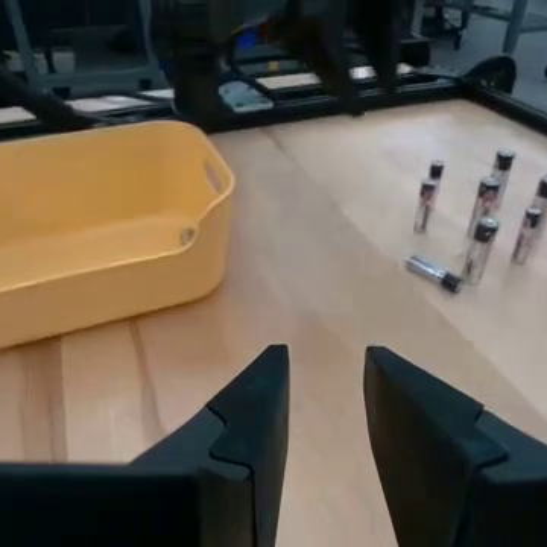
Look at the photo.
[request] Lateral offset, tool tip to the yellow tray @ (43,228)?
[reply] Looks like 0.20 m to the left.
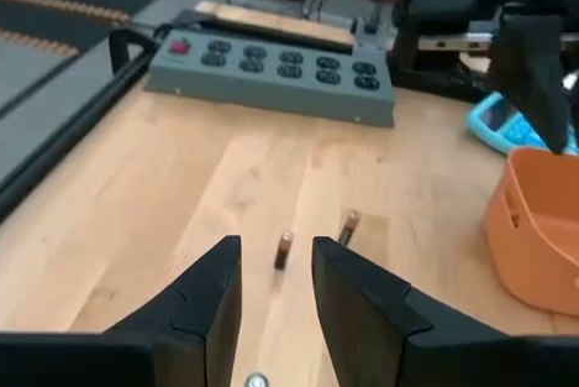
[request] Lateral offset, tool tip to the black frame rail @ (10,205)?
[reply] Looks like 0.23 m to the left.
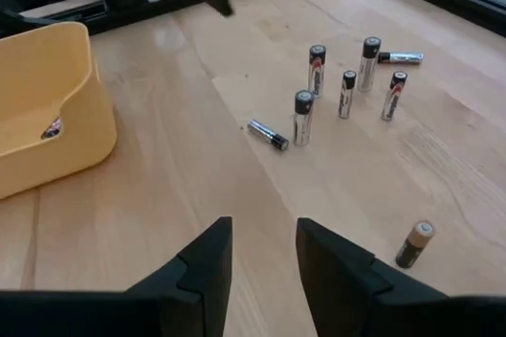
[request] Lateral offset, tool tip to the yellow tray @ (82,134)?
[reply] Looks like 0.13 m to the left.
